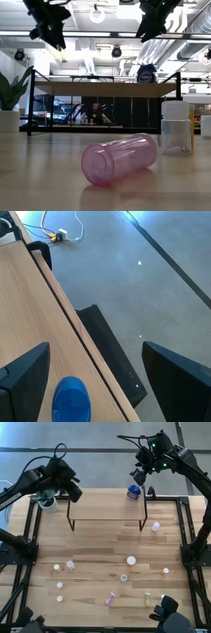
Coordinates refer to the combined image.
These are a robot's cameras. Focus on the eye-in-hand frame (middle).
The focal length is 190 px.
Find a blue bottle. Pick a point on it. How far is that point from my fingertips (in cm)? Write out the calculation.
Where the fingertips would meet: at (99, 349), depth ~ 10.9 cm
Blue bottle: at (70, 398), depth ~ 19.1 cm
Ahead = object depth - fingertip depth = 19.1 - 10.9 = 8.2 cm
Right of the fingertips ~ -2.2 cm
Down from the fingertips ~ 6.4 cm
Total distance = sqrt(ahead**2 + right**2 + down**2) = sqrt(8.2**2 + (-2.2)**2 + 6.4**2) = 10.6 cm
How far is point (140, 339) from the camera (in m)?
1.414
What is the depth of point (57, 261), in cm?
169.4
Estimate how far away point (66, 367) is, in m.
0.292
